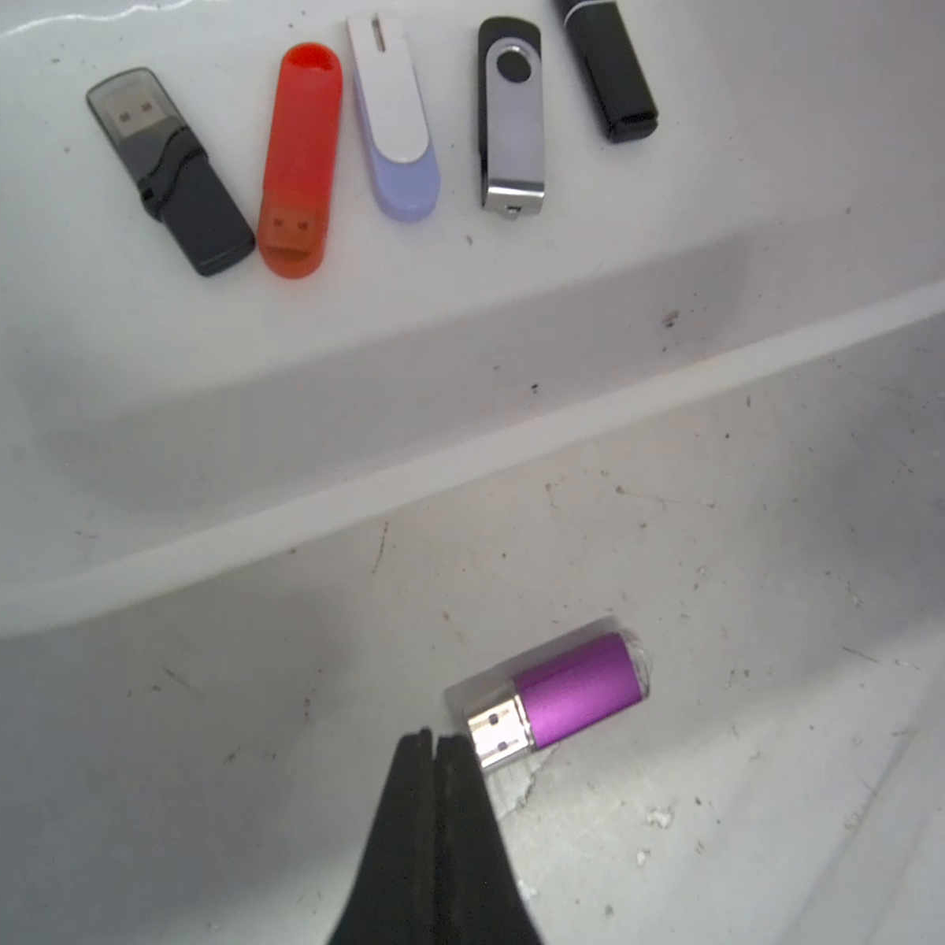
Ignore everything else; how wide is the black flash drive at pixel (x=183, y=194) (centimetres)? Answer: 2.0 centimetres
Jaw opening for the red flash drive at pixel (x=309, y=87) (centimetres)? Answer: 1.8 centimetres
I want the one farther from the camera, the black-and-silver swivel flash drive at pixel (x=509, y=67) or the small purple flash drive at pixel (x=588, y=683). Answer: The black-and-silver swivel flash drive
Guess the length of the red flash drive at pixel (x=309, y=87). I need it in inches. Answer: 2.6 inches
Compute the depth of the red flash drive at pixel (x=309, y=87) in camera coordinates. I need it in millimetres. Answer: 148 millimetres
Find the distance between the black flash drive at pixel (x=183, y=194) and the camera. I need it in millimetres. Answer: 138 millimetres
